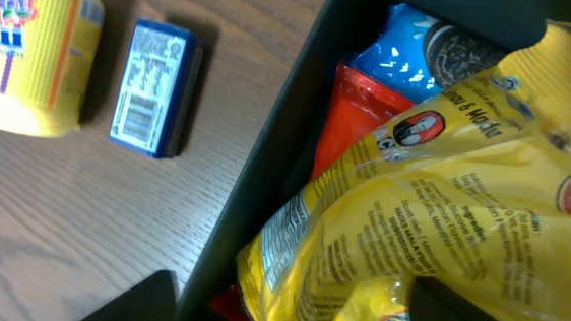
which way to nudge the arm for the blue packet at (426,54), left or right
right
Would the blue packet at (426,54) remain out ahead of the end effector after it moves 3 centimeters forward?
yep
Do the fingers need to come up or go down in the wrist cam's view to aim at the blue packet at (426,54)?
up
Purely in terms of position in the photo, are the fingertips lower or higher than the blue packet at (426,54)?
lower
